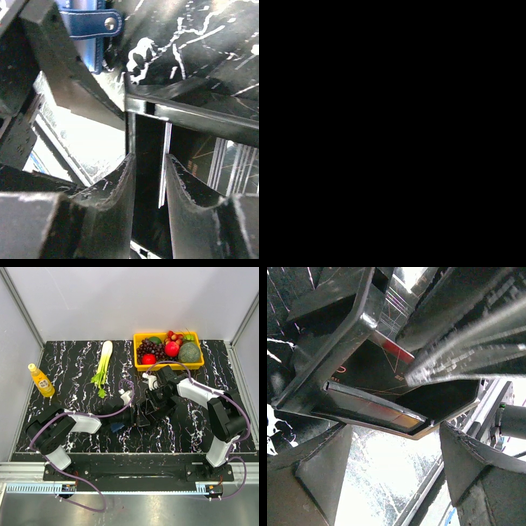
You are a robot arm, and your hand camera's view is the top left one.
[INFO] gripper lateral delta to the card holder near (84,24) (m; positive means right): -0.05
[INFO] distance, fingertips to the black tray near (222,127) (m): 0.07
